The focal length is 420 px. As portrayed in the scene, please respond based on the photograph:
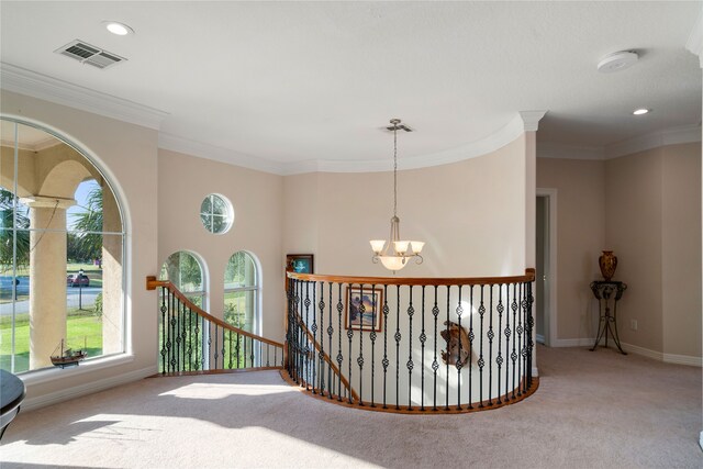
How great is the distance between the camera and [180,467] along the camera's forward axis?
2434mm

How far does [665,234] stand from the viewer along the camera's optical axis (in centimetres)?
489

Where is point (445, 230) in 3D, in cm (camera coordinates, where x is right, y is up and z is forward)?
(135, 6, 602)

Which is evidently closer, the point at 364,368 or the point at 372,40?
the point at 372,40

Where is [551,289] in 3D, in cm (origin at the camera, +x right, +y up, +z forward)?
(270, -74, 564)

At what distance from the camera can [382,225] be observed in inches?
261

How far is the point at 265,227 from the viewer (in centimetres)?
677

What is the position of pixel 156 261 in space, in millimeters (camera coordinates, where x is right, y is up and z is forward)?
(-2036, -287, 4379)

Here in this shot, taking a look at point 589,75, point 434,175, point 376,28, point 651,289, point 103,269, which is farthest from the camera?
point 434,175

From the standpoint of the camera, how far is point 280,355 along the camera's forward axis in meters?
6.64

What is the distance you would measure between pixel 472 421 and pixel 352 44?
2768mm

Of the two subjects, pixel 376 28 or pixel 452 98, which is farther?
pixel 452 98

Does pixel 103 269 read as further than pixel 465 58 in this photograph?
Yes

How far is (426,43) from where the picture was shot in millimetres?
2832

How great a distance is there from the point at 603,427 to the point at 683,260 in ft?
9.91

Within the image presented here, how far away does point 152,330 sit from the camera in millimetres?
4332

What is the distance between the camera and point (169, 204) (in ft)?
17.6

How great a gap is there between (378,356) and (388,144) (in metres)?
3.29

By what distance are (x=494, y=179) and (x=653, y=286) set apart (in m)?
2.26

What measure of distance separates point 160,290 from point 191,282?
0.64m

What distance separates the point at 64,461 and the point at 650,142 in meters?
6.35

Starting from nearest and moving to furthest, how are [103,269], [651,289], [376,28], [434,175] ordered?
[376,28]
[103,269]
[651,289]
[434,175]

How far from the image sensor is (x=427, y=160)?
6246 millimetres
